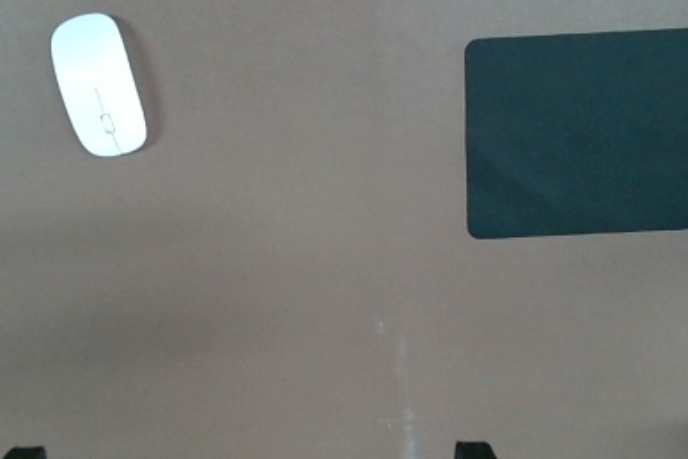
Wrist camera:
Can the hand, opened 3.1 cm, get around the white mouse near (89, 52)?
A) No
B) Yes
A
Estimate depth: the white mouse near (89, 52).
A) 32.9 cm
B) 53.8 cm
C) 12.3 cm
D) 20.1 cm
B
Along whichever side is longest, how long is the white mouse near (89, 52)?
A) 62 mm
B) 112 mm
B
